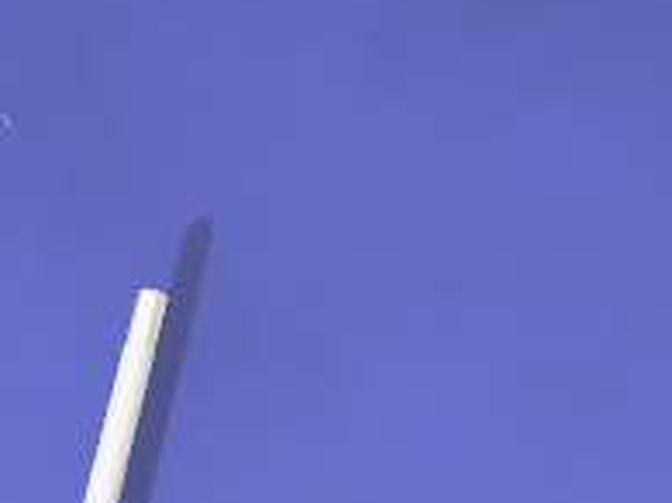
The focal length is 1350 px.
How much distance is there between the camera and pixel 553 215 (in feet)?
0.803

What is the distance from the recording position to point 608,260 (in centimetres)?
24.1

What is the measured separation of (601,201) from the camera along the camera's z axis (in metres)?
0.244

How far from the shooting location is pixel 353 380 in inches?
9.42

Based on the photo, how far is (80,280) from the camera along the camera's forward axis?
25.2 centimetres

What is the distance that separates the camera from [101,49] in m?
0.268

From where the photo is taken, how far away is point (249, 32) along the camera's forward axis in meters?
0.265
